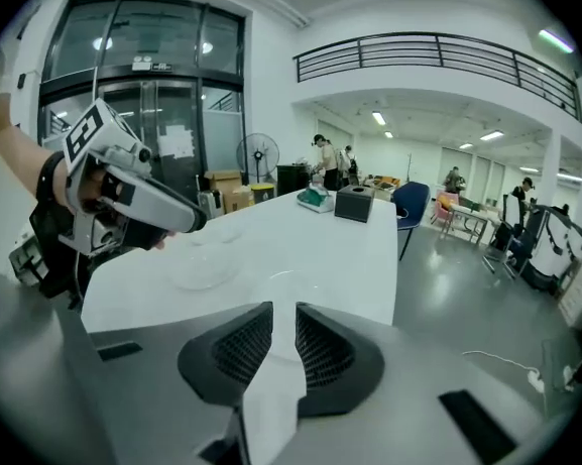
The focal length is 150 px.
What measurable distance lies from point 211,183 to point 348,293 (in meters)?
2.623

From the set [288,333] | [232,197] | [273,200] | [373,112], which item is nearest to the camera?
[288,333]

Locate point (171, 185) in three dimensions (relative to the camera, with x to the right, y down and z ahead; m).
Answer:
(-1.937, -0.767, 2.018)

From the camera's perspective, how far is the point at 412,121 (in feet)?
10.187

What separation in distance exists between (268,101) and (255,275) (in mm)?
3524

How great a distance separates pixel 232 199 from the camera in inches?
83.79

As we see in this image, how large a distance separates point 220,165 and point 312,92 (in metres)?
2.498

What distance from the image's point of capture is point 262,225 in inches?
19.02

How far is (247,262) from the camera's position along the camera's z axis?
1.009ft

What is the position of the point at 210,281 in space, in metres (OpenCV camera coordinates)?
(-0.143, 0.089, 0.245)

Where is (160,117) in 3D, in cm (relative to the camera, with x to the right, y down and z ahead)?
(-196.1, -174.0, 149.9)

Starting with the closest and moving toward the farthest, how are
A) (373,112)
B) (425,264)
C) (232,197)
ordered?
(425,264) < (232,197) < (373,112)

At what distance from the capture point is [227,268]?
11.01 inches

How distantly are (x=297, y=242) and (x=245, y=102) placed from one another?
3.337 m

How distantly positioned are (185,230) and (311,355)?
5.52 inches

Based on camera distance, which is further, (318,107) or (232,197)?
(318,107)

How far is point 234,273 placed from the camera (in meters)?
0.273

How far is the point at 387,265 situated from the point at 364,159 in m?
6.752

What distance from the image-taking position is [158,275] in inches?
9.75

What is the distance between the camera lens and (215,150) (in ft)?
7.916

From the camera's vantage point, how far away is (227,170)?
2.330m

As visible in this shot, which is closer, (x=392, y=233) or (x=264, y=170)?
(x=392, y=233)

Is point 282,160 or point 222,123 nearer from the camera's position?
point 222,123
